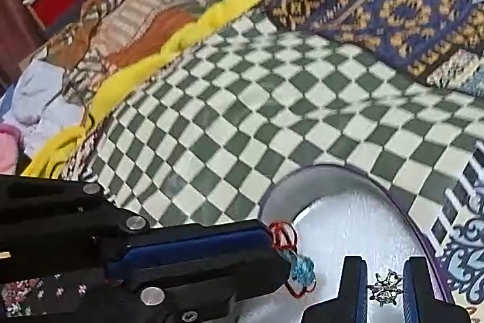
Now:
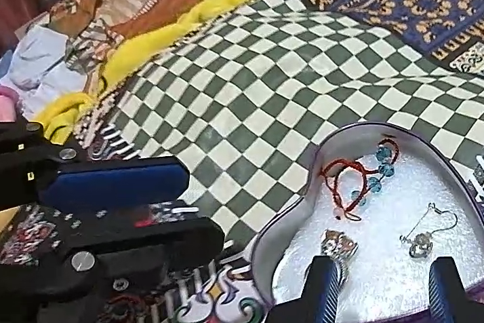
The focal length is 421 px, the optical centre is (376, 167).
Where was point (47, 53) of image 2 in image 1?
[46, 88]
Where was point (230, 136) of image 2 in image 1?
[193, 179]
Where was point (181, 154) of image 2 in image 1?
[147, 201]
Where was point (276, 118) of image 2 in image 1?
[238, 157]
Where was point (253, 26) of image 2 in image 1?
[218, 57]
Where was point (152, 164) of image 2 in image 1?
moved
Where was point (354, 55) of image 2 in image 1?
[320, 81]
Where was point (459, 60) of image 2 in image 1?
[438, 72]
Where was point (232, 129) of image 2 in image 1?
[196, 172]
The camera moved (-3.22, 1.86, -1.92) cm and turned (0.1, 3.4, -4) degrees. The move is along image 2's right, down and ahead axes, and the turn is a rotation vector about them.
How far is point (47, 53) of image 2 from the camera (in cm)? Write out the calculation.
In image 1: (46, 88)
Lens distortion: too large to triangulate
Depth ≈ 56.1 cm
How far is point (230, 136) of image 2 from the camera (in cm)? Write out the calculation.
In image 1: (193, 179)
Lens distortion: too large to triangulate
Depth ≈ 24.0 cm
